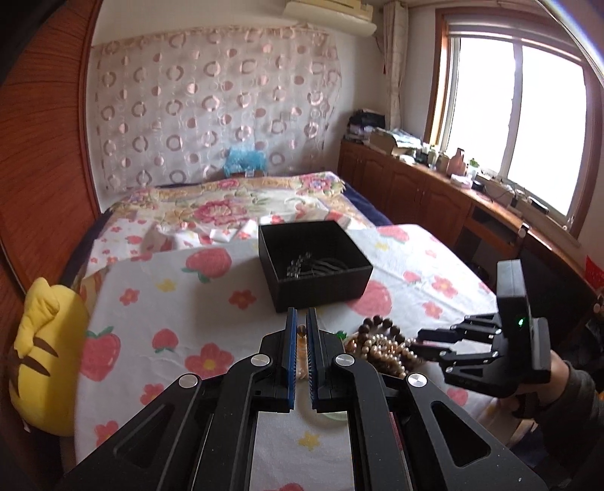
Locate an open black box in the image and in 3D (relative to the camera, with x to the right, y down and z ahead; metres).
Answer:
[315, 261], at (0.021, 0.006, 0.355)

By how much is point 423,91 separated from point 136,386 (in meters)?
2.44

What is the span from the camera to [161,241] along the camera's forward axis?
0.71 m

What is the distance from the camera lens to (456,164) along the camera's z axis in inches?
51.22

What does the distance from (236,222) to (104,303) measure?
2.609 feet

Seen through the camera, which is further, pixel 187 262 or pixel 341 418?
pixel 187 262

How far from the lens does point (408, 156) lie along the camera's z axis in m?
1.57

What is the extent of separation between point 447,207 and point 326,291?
1.36 m

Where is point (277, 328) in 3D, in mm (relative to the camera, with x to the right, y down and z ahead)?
(-29, 85, 270)

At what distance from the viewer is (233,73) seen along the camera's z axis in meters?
1.44

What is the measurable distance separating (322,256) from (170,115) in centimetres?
194.4

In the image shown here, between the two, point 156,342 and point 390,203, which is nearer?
point 156,342

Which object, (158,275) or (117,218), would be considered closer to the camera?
(158,275)

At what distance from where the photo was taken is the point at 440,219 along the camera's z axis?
1318 mm

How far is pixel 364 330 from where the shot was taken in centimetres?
26.6

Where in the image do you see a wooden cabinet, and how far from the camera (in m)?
[415, 189], 1.470 m

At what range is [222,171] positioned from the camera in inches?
76.66

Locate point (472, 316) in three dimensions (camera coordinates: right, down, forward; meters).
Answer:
(0.220, 0.077, 0.232)

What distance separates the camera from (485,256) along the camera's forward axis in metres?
1.34

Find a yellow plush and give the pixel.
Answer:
[45,351]
